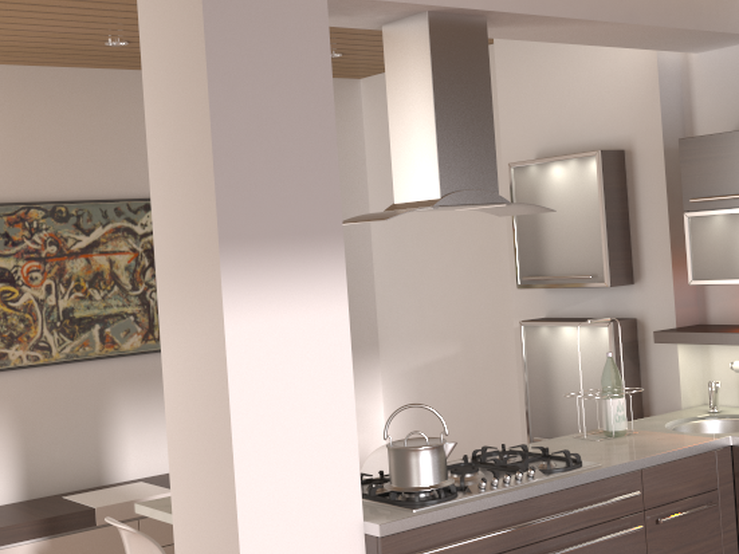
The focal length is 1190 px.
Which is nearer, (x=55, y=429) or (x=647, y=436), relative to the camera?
(x=647, y=436)

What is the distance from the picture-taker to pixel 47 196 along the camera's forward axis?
6003mm

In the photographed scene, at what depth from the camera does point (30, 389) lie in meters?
5.94

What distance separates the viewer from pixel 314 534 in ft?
11.1

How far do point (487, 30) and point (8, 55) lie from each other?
272 cm

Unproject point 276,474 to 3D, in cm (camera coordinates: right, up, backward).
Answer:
(-25, -54, -332)

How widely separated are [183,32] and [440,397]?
3.72 m

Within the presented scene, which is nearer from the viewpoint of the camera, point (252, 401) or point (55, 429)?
point (252, 401)

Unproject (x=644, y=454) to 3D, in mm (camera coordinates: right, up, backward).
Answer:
(962, -620, -4121)

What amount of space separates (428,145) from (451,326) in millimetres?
2842

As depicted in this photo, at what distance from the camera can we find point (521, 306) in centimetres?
583

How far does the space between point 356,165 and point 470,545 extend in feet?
12.3

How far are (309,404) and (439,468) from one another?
513 millimetres

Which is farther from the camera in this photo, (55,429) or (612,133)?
(55,429)

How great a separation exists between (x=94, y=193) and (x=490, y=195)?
2.89 metres

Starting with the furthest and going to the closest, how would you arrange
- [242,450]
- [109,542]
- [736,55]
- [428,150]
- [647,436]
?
1. [109,542]
2. [736,55]
3. [647,436]
4. [428,150]
5. [242,450]

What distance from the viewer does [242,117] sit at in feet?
10.8

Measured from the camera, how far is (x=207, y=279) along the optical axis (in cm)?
330

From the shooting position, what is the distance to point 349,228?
276 inches

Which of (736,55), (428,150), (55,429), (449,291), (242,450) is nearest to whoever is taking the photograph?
(242,450)

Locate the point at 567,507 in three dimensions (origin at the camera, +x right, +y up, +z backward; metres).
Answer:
(0.64, -0.75, -3.84)

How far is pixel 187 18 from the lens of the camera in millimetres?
3294

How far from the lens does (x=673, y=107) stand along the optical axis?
5045 millimetres
